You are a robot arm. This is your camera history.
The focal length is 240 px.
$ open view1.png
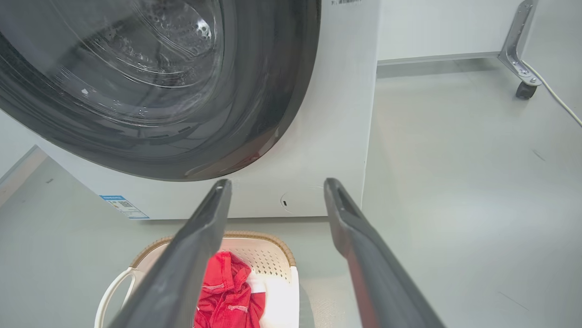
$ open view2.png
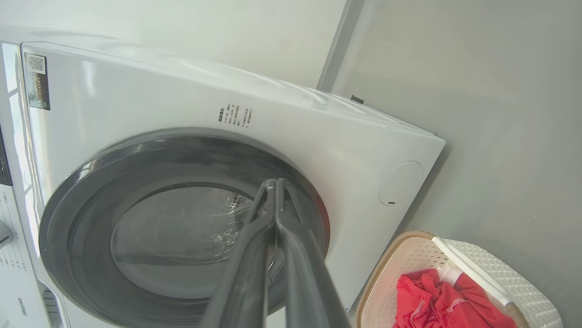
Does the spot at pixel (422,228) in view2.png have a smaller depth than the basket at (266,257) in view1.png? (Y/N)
N

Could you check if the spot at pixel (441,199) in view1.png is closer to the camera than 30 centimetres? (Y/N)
N

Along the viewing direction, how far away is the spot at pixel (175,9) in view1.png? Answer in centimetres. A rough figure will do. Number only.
30

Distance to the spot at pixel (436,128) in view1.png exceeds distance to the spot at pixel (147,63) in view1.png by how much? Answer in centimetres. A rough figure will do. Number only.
40

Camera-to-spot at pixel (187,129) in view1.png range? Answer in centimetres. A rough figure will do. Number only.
36

